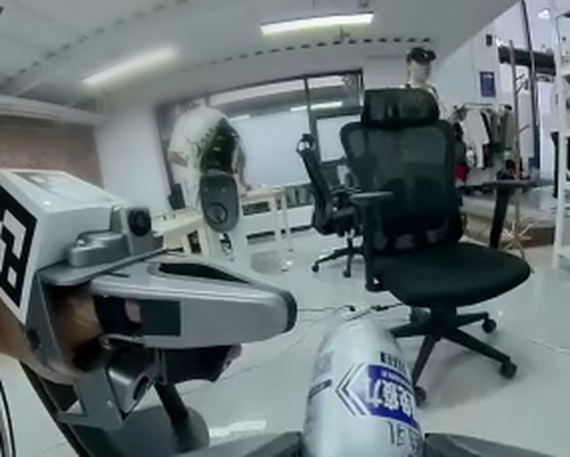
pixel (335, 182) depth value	5.55 metres
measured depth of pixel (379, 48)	4.91 metres
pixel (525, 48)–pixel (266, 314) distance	7.65 metres
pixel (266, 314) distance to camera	0.15 metres
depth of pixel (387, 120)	1.32 metres
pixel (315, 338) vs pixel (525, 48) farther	pixel (525, 48)
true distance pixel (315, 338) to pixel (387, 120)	1.21 metres
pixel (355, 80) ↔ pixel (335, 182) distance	1.88 metres
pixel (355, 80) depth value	5.19 metres
